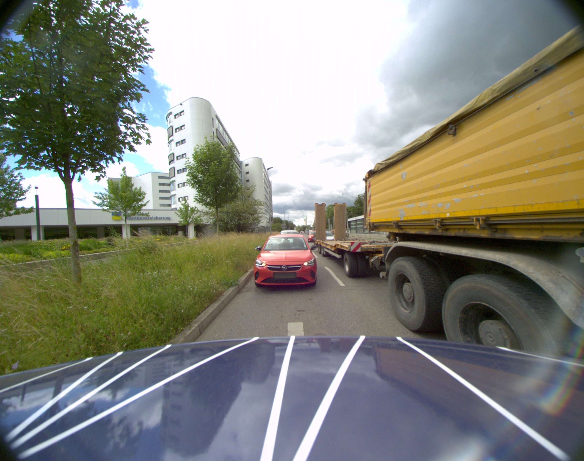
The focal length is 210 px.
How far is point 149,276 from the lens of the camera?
5849mm

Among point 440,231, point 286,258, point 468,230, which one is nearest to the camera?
point 468,230

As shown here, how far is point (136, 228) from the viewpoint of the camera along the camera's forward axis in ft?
147

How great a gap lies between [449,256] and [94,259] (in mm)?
17548

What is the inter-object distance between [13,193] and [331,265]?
21.0 m

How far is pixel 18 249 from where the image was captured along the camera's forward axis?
11.6m

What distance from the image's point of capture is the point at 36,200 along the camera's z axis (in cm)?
1946

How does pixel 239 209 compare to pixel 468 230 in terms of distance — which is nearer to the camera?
pixel 468 230

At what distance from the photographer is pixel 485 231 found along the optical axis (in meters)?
1.65

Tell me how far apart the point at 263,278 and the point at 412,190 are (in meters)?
3.67

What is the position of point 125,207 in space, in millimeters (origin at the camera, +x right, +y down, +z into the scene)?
(-13184, -1811, 16448)

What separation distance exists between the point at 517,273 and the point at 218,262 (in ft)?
24.9

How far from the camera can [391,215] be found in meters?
3.17

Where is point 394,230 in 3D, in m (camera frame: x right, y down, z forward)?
(1.54, 0.01, 3.09)

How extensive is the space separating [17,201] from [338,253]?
70.2 ft

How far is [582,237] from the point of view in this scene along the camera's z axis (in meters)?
1.13

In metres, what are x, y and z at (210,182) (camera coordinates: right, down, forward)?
(-4.49, -2.64, 11.54)

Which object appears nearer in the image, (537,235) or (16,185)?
(537,235)

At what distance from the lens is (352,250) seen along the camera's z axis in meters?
5.90

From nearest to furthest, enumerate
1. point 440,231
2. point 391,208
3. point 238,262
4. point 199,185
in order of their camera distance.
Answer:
1. point 440,231
2. point 391,208
3. point 238,262
4. point 199,185

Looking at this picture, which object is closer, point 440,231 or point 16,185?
point 440,231

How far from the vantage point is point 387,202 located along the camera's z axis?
3.31 metres

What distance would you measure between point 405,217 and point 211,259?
21.7 ft
